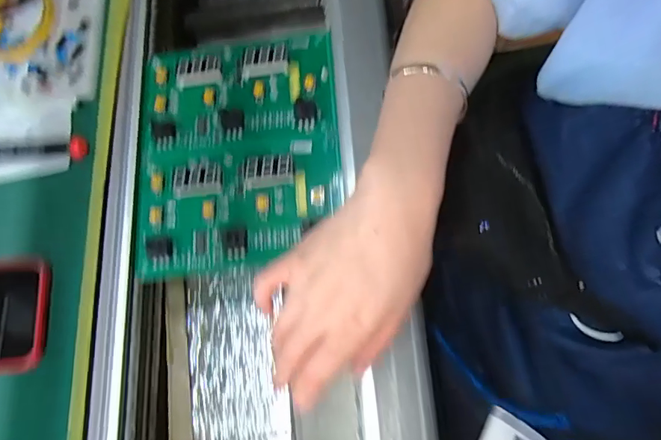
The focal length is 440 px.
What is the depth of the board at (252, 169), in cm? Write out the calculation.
Opposite edges: (240, 40), (240, 267)
Real size ~ 18.5 cm
Apparent size = 267 - 40 = 227 px
Distance = focal length * real size / apparent size = 440 * 18.5 / 227 = 35.9 cm
